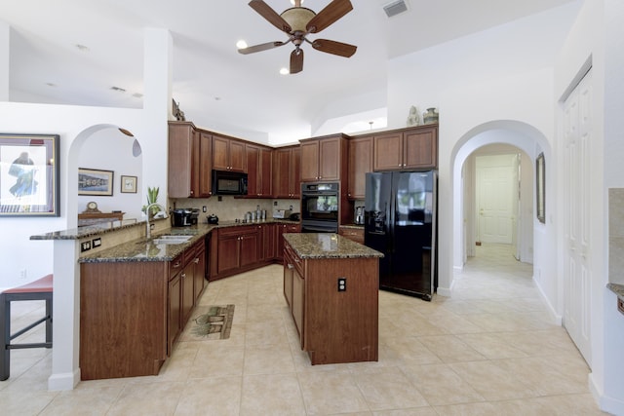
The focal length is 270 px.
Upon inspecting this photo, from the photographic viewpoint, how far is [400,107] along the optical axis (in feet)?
14.5

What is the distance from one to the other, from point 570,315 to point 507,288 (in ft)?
5.27

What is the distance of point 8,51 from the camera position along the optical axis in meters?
3.68

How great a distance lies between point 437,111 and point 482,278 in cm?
295

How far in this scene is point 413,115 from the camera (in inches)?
163

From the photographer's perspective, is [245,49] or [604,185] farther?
[245,49]

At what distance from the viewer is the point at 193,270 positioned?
297 centimetres

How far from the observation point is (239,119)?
24.1ft

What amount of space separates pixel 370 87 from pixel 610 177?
4.30m

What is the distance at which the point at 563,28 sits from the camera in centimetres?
324

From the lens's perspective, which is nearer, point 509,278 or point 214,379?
point 214,379

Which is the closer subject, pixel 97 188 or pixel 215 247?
pixel 215 247

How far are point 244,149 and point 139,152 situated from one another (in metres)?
3.38

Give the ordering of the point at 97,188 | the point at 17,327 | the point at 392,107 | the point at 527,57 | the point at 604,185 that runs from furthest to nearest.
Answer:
the point at 97,188 → the point at 392,107 → the point at 527,57 → the point at 17,327 → the point at 604,185

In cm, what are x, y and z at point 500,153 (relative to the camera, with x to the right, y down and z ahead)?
(495, -143, 711)

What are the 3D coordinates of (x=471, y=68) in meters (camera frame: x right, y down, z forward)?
(2.28, -1.99, 3.88)

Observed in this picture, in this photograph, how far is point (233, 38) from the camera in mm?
3770

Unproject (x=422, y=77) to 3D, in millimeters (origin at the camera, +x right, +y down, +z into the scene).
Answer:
(1722, -2033, 4219)

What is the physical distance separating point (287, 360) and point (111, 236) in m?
1.87

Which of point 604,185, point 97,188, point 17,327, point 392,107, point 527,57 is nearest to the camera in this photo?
point 604,185

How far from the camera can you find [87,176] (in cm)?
634

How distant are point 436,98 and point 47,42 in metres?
5.75

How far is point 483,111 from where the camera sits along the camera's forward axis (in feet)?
11.4
